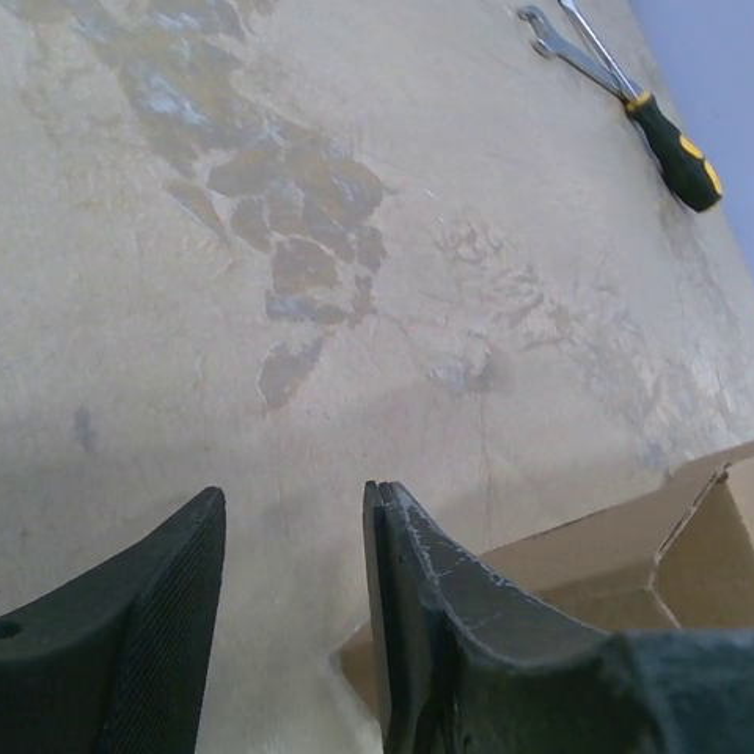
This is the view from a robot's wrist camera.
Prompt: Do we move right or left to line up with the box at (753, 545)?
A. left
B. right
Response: B. right

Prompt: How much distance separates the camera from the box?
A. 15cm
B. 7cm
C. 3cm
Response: A. 15cm

